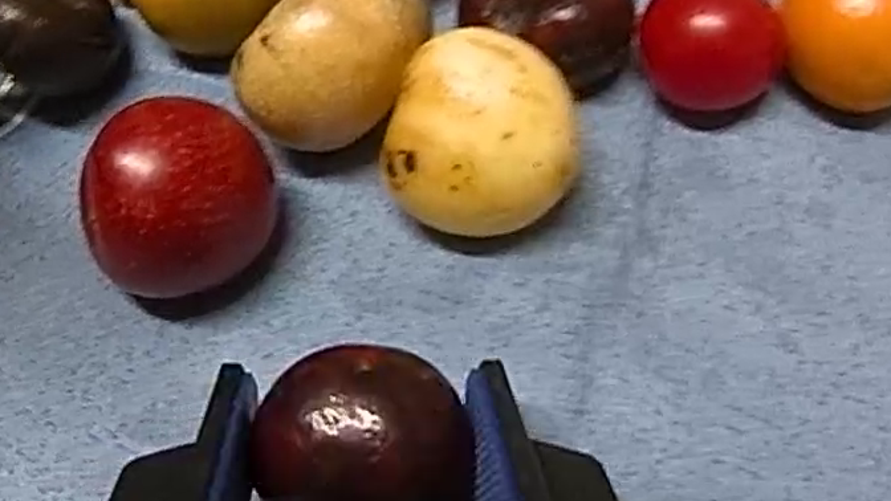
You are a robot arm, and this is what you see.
Which sits in front relative to the camera, the pale yellow fruit located at x=483, y=145 or the dark purple fruit located at x=358, y=438? Tell me briefly.
=> the dark purple fruit
The pale yellow fruit located at x=483, y=145: how wide? Tell me briefly.
=> Something like 0.035 m.
What's the minimum gripper opening that fits around the red fruit located at x=180, y=204? Tell me briefly.
=> The red fruit located at x=180, y=204: about 0.036 m.
What depth would a depth sensor at the camera report for the red fruit located at x=180, y=204? Tell me briefly.
=> Depth: 0.138 m.
